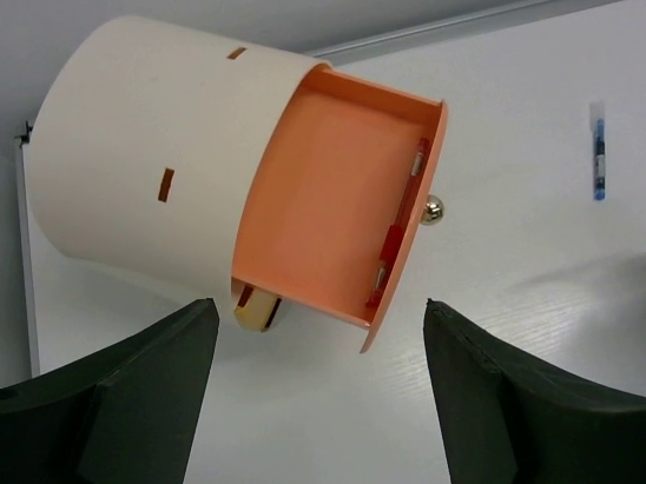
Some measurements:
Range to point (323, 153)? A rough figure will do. 38 centimetres
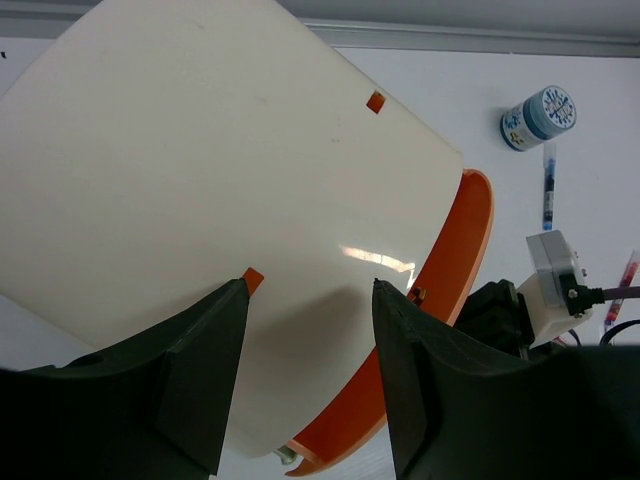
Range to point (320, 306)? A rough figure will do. 16 centimetres
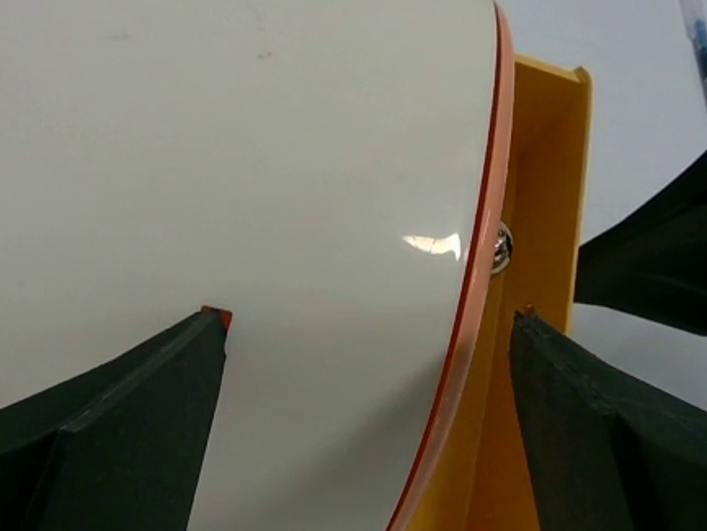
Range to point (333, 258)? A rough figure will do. 15 centimetres
